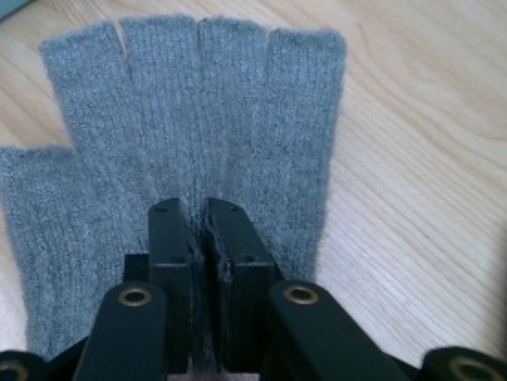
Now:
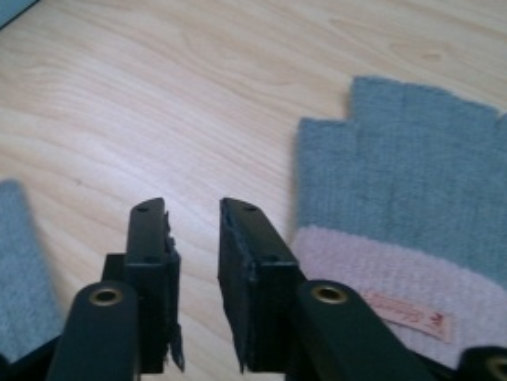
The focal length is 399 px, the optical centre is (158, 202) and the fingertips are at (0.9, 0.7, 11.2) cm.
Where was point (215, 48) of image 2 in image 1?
[404, 59]
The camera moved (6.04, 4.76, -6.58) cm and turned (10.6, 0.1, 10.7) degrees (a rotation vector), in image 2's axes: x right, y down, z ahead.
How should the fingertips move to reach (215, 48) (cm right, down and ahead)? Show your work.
In image 1: (404, 59)
Lens distortion: small
Corrected for the turn = (404, 59) rotated by (-10.6, -0.1, -10.7) degrees = (367, 98)
Parallax in x = 367 - 215 = 152 px
Pixels from centre = 367 - 158 = 209 px
Depth = (focal length * move right - pixels from centre * move ahead) / parallax = (399 * 6.04 - 209 * (-6.58)) / 152 = (2409.96 - (-1375.22)) / 152 = 3785.18 / 152 = 24.9 cm
Right of the camera = (x - centre x) * depth / focal length = (215 - 158) * 24.9 / 399 = 3.6 cm
Down from the camera = (y - centre y) * depth / focal length = (48 - 202) * 24.9 / 399 = -9.6 cm
From the fingertips = (right, down, depth) - fingertips = (3.6, -9.6, 24.9) - (0.9, 0.7, 11.2) = (2.7, -10.3, 13.7) cm
Is that point where the fingertips would close? no
